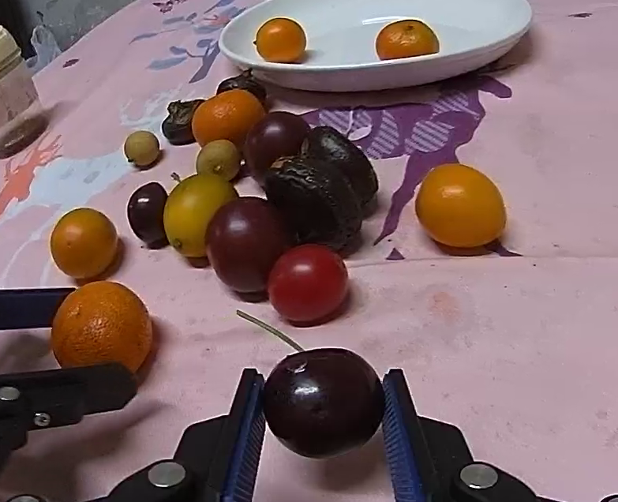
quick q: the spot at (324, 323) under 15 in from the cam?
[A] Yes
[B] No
[A] Yes
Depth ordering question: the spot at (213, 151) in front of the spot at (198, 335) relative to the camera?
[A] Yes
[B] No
[B] No
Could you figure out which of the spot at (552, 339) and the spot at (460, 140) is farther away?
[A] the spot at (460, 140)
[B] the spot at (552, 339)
[A] the spot at (460, 140)
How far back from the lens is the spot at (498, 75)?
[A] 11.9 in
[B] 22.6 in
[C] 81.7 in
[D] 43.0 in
[A] 11.9 in
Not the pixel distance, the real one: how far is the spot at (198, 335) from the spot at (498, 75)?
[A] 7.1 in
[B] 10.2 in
[B] 10.2 in
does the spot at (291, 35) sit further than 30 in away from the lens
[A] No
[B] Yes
[A] No
